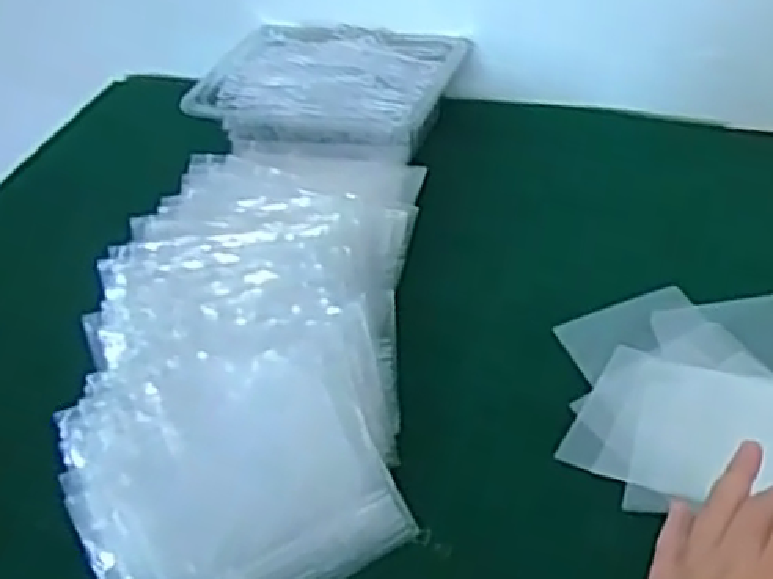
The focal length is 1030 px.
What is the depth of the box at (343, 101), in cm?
74.2
